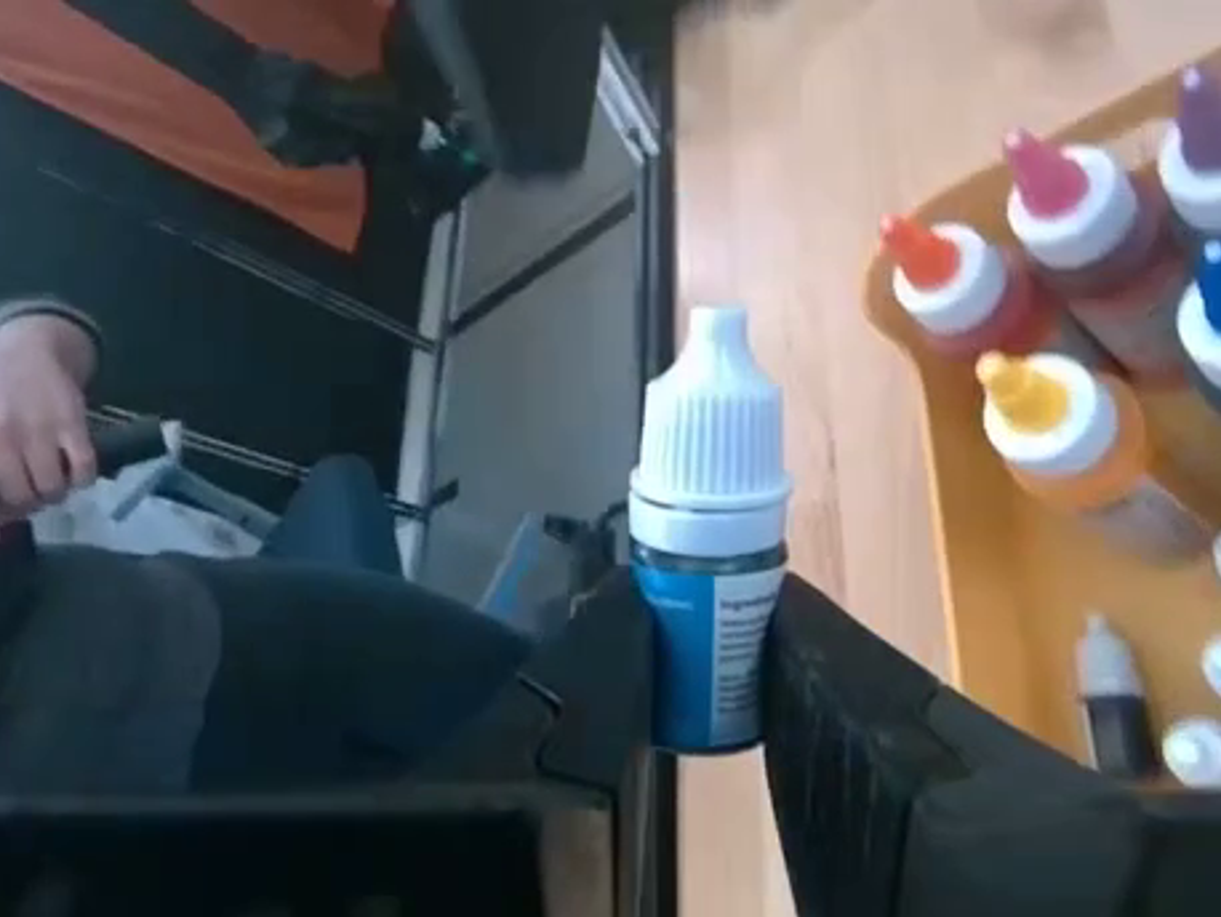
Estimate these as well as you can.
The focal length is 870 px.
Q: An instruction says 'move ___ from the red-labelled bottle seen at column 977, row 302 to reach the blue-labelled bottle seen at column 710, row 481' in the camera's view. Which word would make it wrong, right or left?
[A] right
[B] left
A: [A] right
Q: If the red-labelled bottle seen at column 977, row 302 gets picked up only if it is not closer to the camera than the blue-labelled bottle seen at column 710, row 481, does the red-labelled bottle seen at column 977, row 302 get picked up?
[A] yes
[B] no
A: [A] yes
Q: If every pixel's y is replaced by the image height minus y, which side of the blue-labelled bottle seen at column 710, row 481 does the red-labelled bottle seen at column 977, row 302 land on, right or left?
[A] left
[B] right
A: [B] right
